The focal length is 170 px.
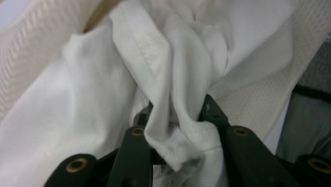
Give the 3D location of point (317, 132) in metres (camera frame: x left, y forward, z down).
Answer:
(-0.198, 0.219, 0.050)

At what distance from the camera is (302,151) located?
21.8 centimetres

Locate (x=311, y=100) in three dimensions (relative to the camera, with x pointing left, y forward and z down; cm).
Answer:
(-20.7, 23.8, 1.0)

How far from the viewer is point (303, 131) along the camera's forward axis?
0.734 feet

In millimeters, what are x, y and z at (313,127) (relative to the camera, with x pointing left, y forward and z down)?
(-196, 222, 45)

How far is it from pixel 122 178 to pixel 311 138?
0.265 m

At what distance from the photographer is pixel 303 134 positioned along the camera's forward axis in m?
0.222

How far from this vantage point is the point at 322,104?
0.235 meters

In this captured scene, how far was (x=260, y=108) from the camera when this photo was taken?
13.2cm

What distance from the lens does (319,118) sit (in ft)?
0.740

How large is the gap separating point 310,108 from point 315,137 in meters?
0.040

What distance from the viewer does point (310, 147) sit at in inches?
8.52

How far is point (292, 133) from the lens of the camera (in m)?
0.227

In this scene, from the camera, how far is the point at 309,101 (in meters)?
0.238
